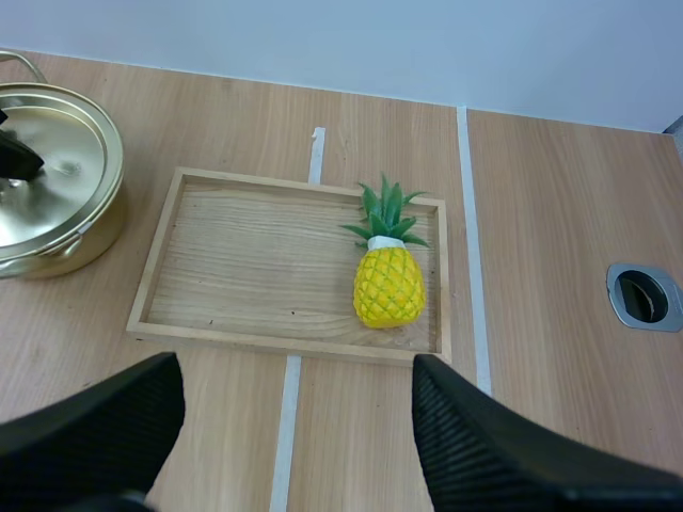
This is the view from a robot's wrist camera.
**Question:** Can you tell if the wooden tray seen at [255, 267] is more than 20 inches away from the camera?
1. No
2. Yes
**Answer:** 1

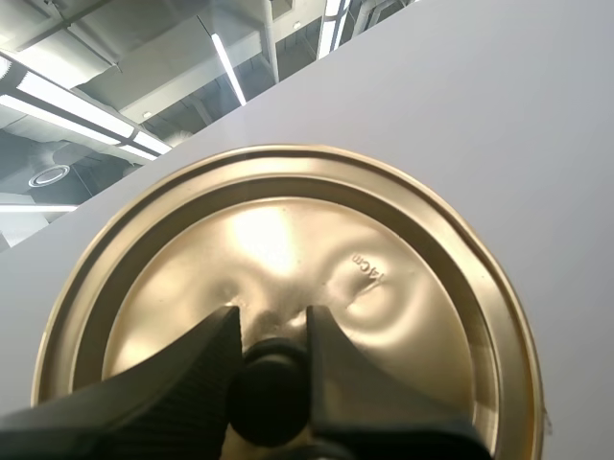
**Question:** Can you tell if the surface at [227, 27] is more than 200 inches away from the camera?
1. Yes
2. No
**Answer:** 2

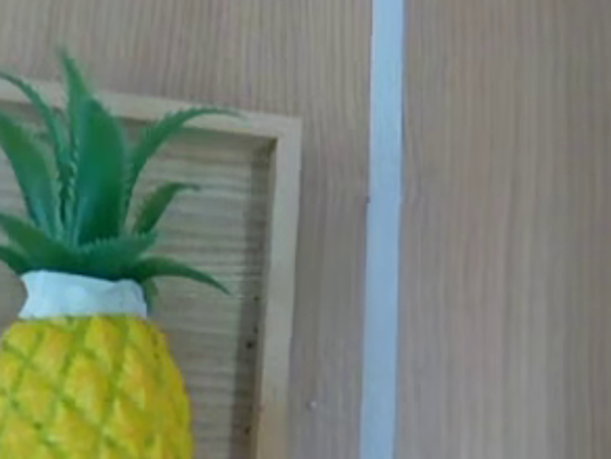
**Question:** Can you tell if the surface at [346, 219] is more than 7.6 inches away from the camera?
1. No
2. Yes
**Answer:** 2

